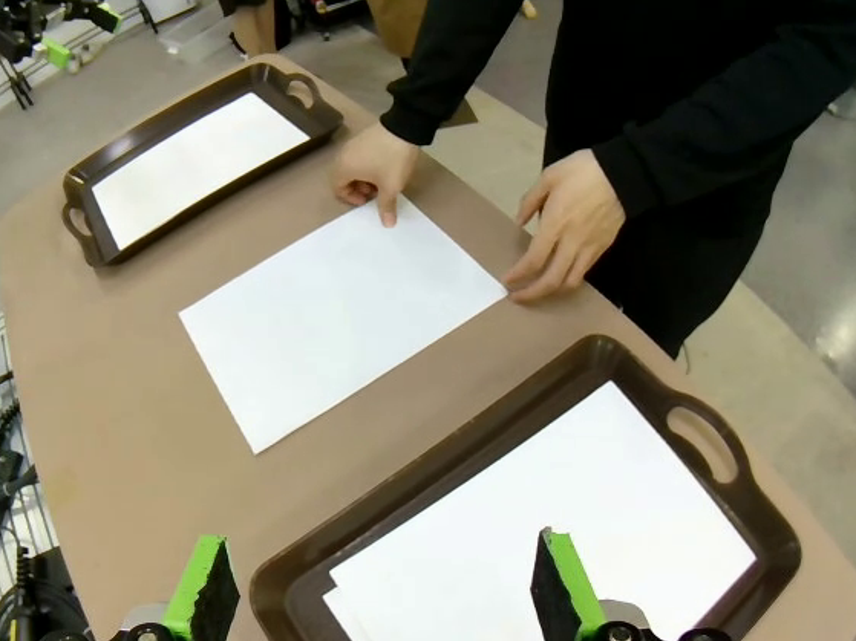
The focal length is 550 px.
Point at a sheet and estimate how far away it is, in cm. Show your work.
Location: (297, 332)
Edges: (216, 384), (449, 239)
Apparent span = √((449 - 216)² + (384 - 239)²) = 274 px
True span ≈ 29.2 cm
Depth = focal length × true span / apparent span = 550 × 29.2 / 274 = 58.6 cm
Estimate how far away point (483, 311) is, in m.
0.54
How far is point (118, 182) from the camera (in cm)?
74.0
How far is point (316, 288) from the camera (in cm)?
58.3
